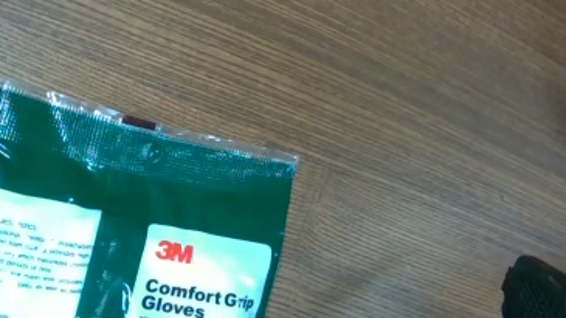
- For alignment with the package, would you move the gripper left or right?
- Left.
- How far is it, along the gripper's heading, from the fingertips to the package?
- 9.7 centimeters.
